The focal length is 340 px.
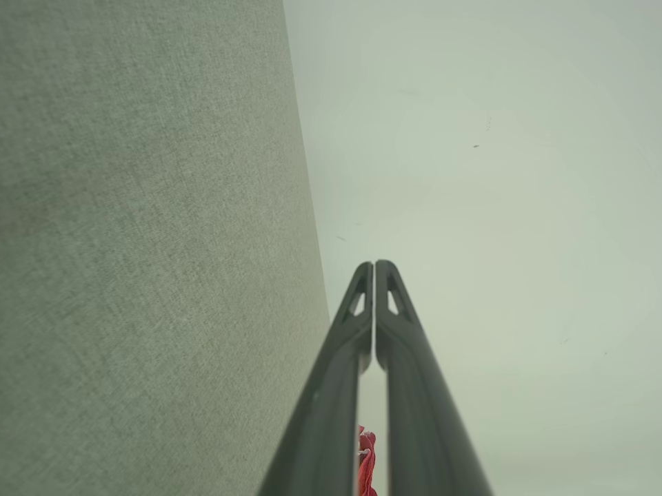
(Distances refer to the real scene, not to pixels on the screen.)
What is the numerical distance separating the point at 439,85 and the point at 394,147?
0.332 ft

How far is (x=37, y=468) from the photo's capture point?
0.416 feet

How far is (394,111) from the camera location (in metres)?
0.471

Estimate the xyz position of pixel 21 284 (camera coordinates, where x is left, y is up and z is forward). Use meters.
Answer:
(0.110, -0.013, 0.126)

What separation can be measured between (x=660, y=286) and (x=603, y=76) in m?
0.368

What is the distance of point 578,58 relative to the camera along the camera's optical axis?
396 millimetres

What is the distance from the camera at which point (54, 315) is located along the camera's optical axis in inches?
5.33

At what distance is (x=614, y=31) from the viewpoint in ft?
1.227

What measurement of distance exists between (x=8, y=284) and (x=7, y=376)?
1.26 inches

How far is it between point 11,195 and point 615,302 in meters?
0.752

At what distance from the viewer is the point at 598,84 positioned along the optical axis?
0.400 m

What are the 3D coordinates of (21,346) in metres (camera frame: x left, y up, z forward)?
(0.110, -0.035, 0.125)

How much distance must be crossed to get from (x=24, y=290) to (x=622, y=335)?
792 mm

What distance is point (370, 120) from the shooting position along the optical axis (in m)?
0.482

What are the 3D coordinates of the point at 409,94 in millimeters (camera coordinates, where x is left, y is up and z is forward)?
(-109, 212, 457)

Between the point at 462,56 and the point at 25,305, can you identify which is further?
the point at 462,56

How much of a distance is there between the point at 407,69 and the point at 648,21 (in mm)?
304

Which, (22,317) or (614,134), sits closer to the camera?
(22,317)

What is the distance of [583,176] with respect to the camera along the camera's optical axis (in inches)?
17.70

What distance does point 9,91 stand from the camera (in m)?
0.122
